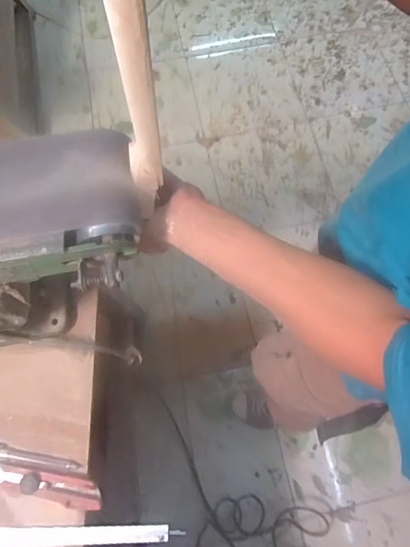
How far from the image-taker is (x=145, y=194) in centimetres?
40.5

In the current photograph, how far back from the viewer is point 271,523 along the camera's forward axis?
114.2 cm

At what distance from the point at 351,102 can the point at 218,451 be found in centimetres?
126.5

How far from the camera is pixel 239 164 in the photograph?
143.4cm

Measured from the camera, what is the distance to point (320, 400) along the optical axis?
61.1cm

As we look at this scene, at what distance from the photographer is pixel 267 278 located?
15.32 inches

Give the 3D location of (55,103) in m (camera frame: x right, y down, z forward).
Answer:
(-0.536, -0.613, 1.419)

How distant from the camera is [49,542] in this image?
55.4 cm

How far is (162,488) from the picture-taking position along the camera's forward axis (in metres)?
1.208

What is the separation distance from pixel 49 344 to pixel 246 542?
84.1cm

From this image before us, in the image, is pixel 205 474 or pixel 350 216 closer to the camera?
pixel 350 216

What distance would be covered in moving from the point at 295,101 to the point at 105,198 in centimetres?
132.8

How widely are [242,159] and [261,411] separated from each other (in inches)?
32.08

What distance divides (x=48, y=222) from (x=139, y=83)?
17.7cm

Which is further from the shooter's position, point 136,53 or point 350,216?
point 350,216

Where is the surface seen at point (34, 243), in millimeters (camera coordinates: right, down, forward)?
(-147, -28, 364)

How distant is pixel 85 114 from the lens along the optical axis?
147.6 cm

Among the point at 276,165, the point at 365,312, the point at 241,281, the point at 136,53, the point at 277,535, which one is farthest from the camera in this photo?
the point at 276,165

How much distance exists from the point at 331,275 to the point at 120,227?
198 millimetres

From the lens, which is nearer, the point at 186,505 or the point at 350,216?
the point at 350,216

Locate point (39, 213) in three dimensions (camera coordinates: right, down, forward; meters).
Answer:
(-0.145, -0.055, 0.365)

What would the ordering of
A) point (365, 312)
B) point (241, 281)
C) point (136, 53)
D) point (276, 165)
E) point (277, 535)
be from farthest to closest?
1. point (276, 165)
2. point (277, 535)
3. point (241, 281)
4. point (365, 312)
5. point (136, 53)

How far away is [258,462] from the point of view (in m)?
1.240
